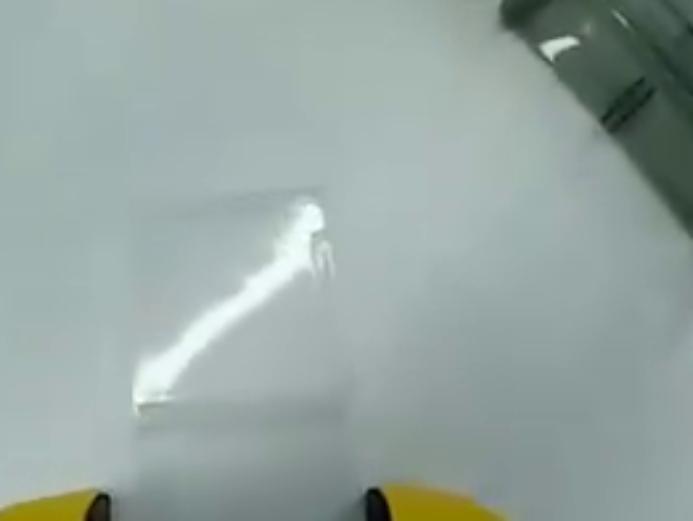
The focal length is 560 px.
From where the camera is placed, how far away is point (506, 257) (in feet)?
0.50

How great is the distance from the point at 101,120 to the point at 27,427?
3.41 inches

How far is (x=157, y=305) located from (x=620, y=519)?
0.471ft

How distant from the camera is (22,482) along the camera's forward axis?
0.364 ft

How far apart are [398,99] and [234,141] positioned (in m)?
0.05

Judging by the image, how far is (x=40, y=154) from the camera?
0.447 feet

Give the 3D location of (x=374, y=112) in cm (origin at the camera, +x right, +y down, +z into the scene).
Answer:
(0.9, -4.3, 15.9)

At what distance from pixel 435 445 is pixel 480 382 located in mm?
20

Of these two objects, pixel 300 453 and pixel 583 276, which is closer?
pixel 300 453

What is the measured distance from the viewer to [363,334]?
0.14 meters

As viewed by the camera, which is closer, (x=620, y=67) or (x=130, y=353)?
(x=130, y=353)

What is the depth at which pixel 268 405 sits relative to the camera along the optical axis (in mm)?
129

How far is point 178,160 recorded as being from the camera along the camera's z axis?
143 mm

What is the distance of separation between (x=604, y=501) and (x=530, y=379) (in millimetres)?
44

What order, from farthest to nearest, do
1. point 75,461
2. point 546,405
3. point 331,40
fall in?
point 331,40 → point 546,405 → point 75,461

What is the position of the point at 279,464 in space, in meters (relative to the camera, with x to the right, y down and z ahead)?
(-0.015, 0.048, 0.125)

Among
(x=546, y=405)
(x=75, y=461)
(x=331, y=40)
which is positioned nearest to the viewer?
(x=75, y=461)

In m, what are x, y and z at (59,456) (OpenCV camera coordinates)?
(-0.067, 0.048, 0.115)

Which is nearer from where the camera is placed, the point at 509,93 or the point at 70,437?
the point at 70,437

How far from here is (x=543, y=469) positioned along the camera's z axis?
13.7 centimetres

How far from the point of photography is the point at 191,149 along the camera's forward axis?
0.476ft

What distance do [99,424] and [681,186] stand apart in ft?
0.65

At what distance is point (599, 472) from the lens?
0.14 meters
